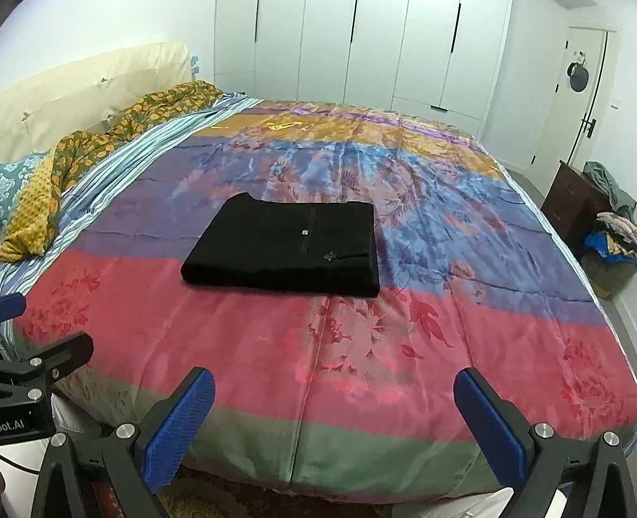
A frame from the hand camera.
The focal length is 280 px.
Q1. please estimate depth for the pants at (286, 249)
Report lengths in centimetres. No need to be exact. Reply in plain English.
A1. Along the camera's viewing axis, the pants at (286, 249) is 44 centimetres out.

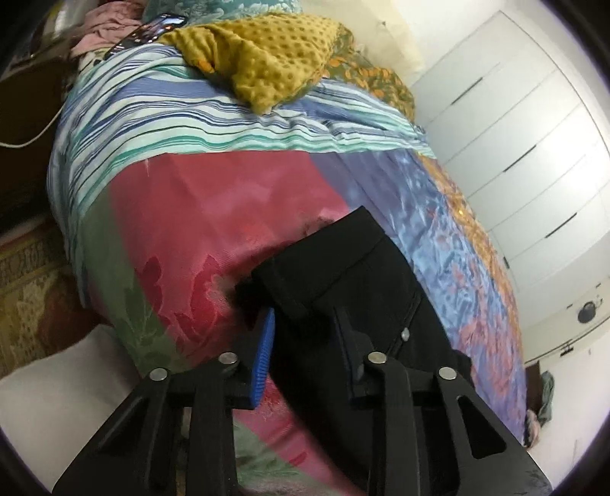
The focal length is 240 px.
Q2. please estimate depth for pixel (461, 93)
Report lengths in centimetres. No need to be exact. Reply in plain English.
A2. Along the camera's viewing axis, pixel (461, 93) is 140 centimetres out.

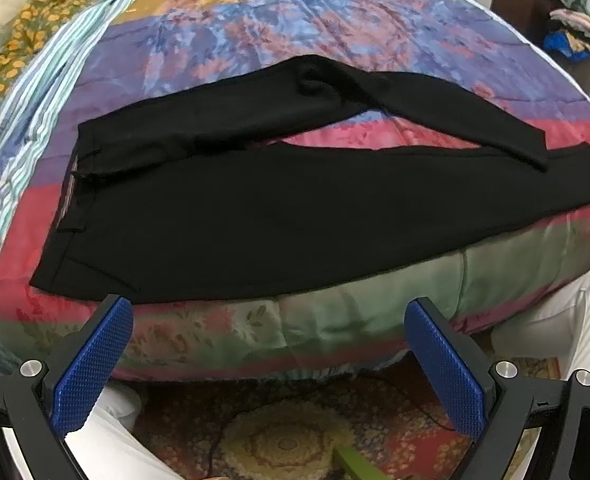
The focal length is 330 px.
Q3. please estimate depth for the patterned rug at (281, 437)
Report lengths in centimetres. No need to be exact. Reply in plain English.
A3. Along the camera's viewing axis, the patterned rug at (281, 437) is 64 centimetres out.

